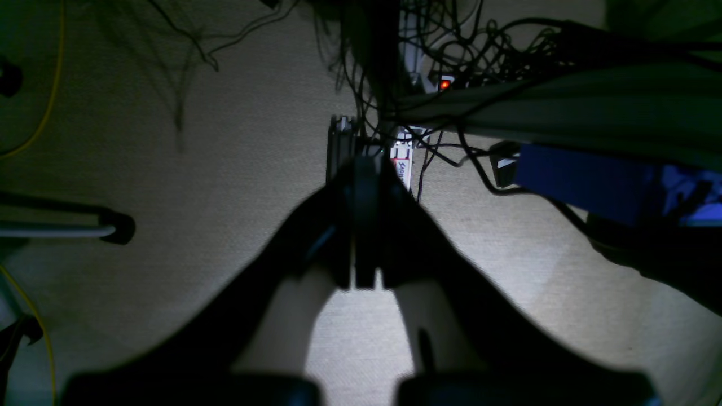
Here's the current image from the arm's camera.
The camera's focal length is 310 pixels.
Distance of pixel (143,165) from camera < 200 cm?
yes
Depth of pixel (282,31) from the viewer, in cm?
approximately 68.3 cm
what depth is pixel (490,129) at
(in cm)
approximately 33.7 cm
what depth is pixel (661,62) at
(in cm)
approximately 17.5 cm
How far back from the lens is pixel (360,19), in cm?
approximately 69.6 cm
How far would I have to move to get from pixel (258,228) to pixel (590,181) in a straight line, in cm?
approximately 74.1 cm
